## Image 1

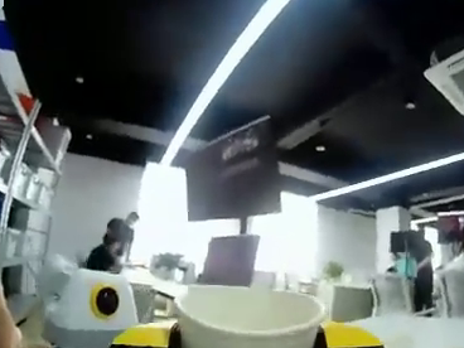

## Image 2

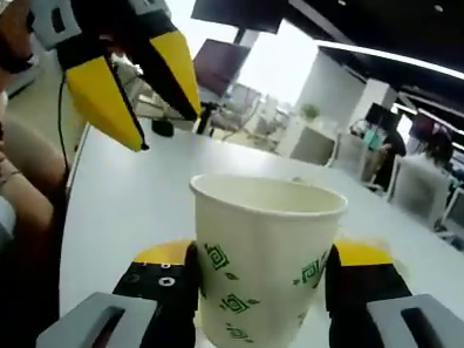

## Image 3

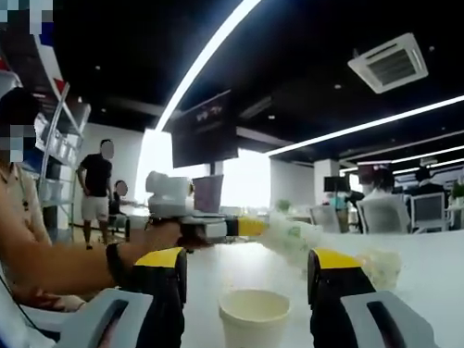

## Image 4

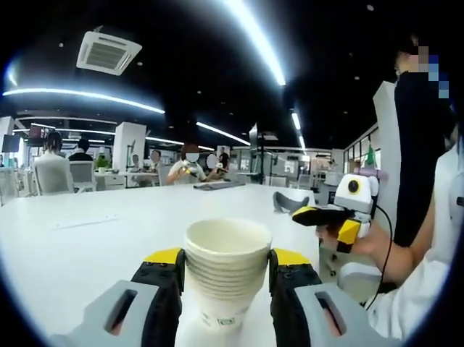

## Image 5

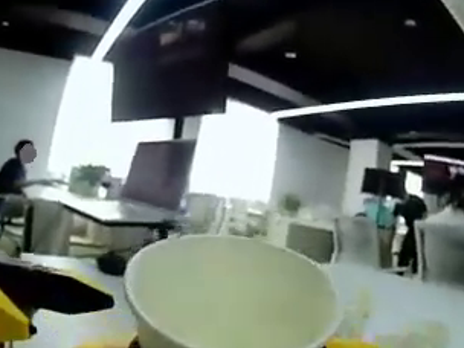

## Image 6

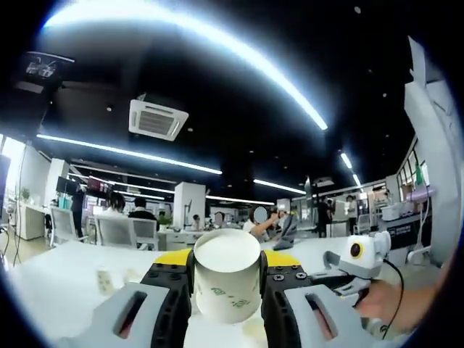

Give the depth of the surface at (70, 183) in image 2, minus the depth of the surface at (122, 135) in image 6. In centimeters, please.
-238
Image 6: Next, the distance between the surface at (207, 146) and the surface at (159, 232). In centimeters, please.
202
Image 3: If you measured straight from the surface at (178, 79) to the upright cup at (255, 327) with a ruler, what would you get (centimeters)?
347
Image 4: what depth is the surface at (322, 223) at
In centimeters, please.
20
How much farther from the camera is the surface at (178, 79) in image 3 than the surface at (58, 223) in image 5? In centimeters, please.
61
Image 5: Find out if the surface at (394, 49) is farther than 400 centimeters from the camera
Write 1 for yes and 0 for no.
0
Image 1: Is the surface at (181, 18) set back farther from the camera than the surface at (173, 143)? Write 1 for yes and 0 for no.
0
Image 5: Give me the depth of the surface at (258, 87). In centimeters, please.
512
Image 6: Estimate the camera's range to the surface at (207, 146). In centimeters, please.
328
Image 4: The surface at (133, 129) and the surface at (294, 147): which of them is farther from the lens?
surface at (294, 147)
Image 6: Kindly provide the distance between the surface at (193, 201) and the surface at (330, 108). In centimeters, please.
459
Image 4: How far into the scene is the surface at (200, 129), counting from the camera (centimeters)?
516
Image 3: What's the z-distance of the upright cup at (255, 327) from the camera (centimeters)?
13
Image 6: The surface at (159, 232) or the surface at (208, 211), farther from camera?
surface at (208, 211)
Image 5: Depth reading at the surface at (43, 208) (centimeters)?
259
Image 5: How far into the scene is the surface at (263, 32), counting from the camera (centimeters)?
358
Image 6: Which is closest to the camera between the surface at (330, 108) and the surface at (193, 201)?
surface at (330, 108)
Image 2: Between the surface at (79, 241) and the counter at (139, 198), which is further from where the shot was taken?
counter at (139, 198)
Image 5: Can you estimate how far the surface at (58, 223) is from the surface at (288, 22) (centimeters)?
305
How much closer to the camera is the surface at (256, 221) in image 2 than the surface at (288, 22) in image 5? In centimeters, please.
317
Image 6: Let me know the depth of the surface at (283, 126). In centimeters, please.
259
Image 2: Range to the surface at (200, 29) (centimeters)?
403
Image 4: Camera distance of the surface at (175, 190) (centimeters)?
107
